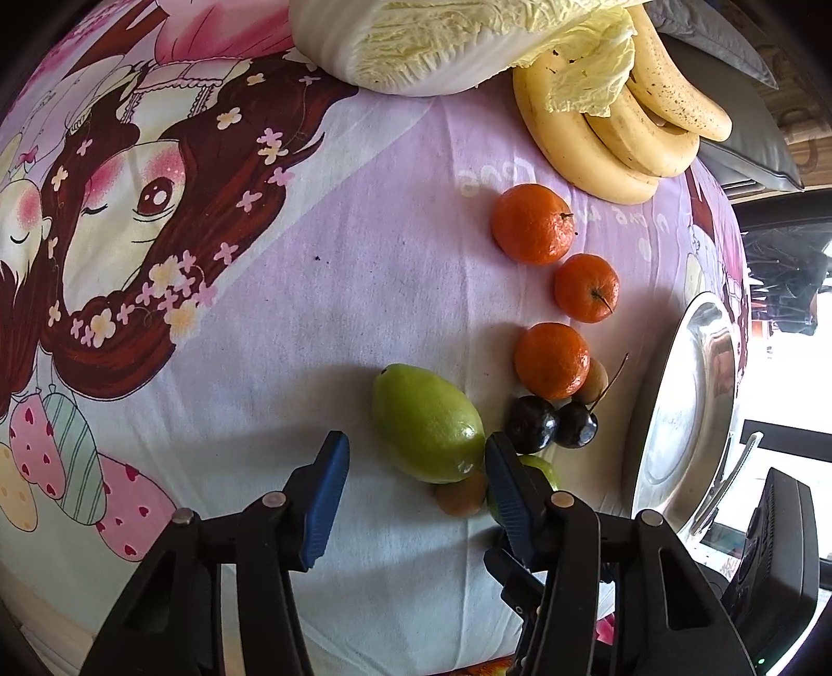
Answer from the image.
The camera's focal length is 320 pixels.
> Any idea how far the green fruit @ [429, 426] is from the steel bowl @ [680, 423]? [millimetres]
245 millimetres
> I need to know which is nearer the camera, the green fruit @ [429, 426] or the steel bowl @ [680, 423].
The green fruit
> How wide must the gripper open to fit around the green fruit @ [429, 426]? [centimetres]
3.3 centimetres
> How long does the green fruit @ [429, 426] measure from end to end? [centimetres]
4.8 centimetres
